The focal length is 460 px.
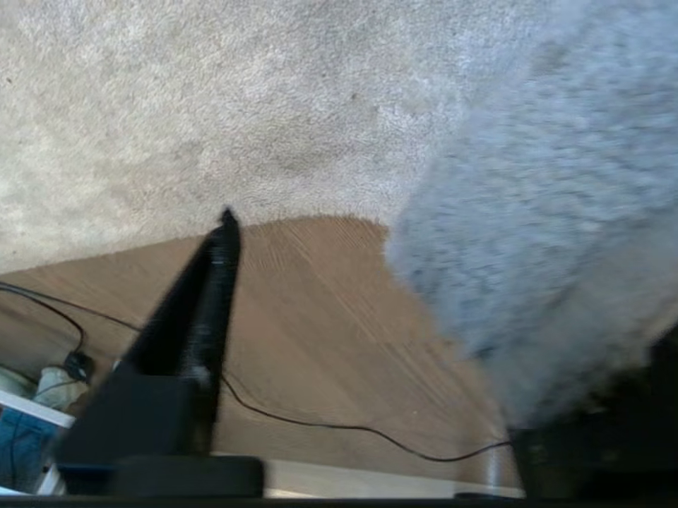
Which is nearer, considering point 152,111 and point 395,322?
point 152,111

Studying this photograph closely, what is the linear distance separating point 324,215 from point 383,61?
18.0 centimetres

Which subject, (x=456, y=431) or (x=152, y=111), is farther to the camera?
(x=456, y=431)

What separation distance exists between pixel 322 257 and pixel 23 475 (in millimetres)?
991

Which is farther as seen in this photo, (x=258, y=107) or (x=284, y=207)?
(x=284, y=207)

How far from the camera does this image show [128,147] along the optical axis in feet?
1.375

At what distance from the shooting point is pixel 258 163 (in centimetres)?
40.7

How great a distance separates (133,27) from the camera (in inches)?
12.60

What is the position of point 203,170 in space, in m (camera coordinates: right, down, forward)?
(-0.128, -0.079, 0.426)

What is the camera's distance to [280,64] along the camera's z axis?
0.326m

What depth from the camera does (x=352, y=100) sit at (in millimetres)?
340

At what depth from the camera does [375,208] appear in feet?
1.405

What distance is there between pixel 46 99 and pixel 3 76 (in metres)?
0.036

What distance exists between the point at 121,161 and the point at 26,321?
0.652 m

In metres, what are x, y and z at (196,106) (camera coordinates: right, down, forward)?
(-0.116, -0.120, 0.368)

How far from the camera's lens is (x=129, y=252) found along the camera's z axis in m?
0.580

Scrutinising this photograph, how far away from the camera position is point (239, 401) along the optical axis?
1.038 metres
